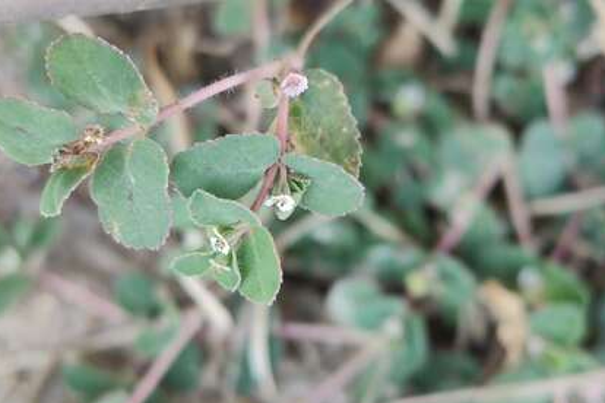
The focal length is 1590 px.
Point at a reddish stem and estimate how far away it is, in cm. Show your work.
Location: (193, 101)
Opposite edges: (94, 148), (281, 60)
Size in the image = √((281 - 94)² + (148 - 60)²) = 207 px
Actual size ≈ 1.5 cm
Depth = focal length × actual size / size in the image = 1590 × 1.5 / 207 = 11.5 cm
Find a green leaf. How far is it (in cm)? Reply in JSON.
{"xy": [100, 78], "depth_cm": 11.8}
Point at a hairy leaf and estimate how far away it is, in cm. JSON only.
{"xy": [133, 194], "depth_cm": 11.6}
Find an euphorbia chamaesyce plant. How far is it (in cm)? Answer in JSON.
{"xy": [199, 170], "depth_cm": 11.8}
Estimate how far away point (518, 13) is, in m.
0.16
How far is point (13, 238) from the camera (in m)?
0.17
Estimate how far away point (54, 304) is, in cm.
17.4
